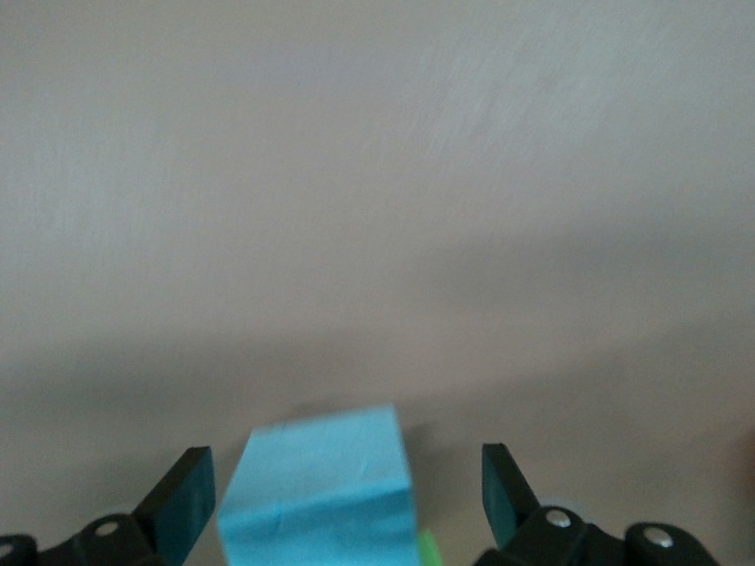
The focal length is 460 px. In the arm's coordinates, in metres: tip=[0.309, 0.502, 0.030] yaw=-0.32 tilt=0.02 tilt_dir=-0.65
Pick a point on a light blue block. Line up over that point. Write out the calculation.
Light blue block: at (319, 484)
Spot straight below the gripper: (350, 450)
Gap right in the picture ≈ -0.009 m
Gap up in the picture ≈ 0.003 m
Picture right, in the arm's axes = (cos(yaw), sin(yaw)) = (cos(-0.32), sin(-0.32)) = (0.949, -0.315)
Picture up, in the arm's axes = (-sin(yaw), cos(yaw)) = (0.315, 0.949)
Move = gap right × picture right + gap up × picture up = -0.009 × (0.949, -0.315) + 0.003 × (0.315, 0.949) = (-0.008, 0.006) m
Target = tip + move = (0.309, 0.502) + (-0.008, 0.006) = (0.301, 0.508) m
Length of the move = √((-0.008)² + 0.006²) = 0.010 m
Already lined up (within 0.02 m)? 0.010 < 0.02, so yes
